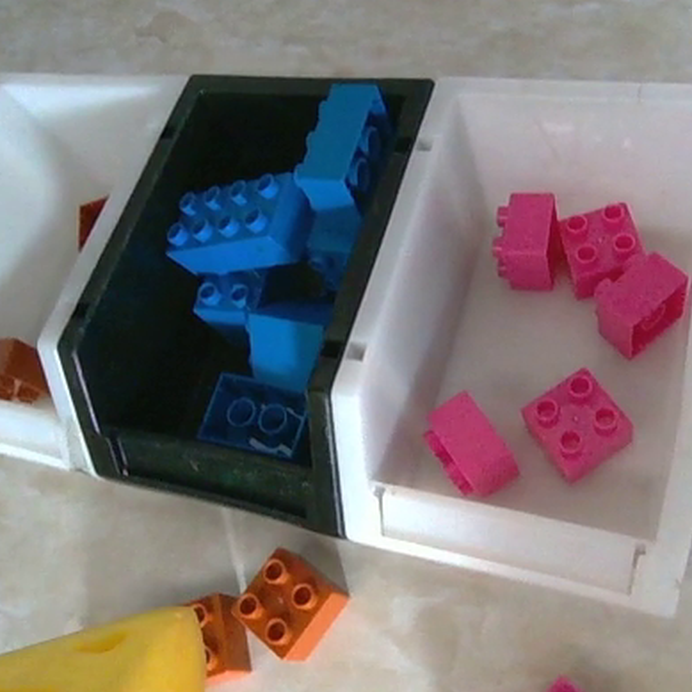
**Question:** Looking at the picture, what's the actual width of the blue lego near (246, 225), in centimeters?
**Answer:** My estimate is 3.5 centimeters.

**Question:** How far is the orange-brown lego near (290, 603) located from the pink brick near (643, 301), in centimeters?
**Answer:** About 18.1 centimeters, straight-line.

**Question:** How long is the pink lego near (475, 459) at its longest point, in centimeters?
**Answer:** It comes to about 3.9 centimeters.

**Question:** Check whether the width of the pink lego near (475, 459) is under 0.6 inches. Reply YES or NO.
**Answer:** NO

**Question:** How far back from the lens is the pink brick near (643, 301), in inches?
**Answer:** Close to 10.7 inches.

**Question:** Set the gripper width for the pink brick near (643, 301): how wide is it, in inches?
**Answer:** Approximately 1.6 inches.

